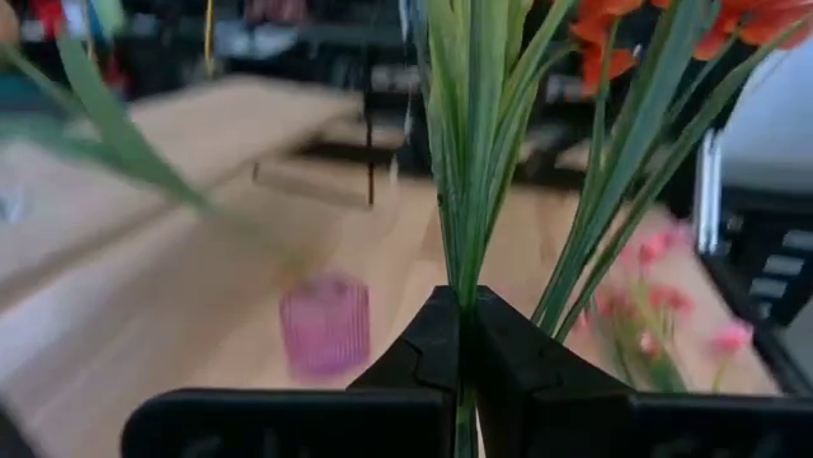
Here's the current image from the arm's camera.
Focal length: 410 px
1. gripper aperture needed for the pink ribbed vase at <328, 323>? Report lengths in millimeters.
65
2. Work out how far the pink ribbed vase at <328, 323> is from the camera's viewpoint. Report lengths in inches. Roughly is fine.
12
